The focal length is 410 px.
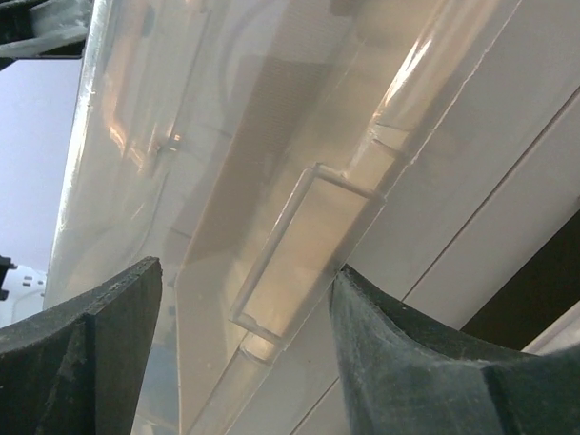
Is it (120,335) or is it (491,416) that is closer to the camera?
(491,416)

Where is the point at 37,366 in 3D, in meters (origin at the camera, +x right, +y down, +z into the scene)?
(-0.042, 0.025, 0.065)

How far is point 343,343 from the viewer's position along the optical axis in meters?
0.121

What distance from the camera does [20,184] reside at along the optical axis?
679 mm

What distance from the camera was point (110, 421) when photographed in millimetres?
98

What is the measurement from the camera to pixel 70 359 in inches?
2.98

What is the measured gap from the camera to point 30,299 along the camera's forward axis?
0.439 metres

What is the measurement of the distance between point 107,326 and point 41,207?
0.737 m

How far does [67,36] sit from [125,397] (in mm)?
209

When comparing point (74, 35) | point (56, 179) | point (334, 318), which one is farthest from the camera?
point (56, 179)

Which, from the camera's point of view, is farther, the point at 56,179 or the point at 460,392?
the point at 56,179

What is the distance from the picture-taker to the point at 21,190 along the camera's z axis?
2.248ft

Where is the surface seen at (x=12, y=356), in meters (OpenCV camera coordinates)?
(-0.042, 0.021, 0.059)

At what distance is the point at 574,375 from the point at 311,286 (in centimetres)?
9.9

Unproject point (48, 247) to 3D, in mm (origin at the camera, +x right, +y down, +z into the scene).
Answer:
(-458, 56, 745)

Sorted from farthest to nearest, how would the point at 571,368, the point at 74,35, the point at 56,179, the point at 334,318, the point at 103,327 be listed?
1. the point at 56,179
2. the point at 74,35
3. the point at 334,318
4. the point at 103,327
5. the point at 571,368

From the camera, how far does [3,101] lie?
61.4 cm

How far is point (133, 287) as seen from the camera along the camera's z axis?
114 millimetres

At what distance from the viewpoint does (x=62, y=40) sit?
8.93 inches

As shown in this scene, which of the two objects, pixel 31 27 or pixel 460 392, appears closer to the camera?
pixel 460 392

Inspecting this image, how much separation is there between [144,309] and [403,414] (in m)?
0.083

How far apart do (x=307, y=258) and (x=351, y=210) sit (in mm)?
21

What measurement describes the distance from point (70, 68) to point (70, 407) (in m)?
0.679
